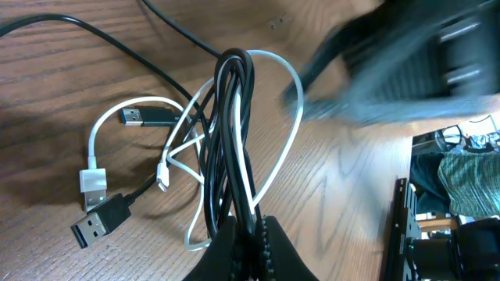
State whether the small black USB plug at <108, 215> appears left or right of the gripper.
left

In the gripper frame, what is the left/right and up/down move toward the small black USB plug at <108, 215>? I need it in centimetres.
left by 8.6 centimetres, down by 3.5 centimetres

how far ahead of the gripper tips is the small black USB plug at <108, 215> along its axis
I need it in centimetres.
4.6 centimetres

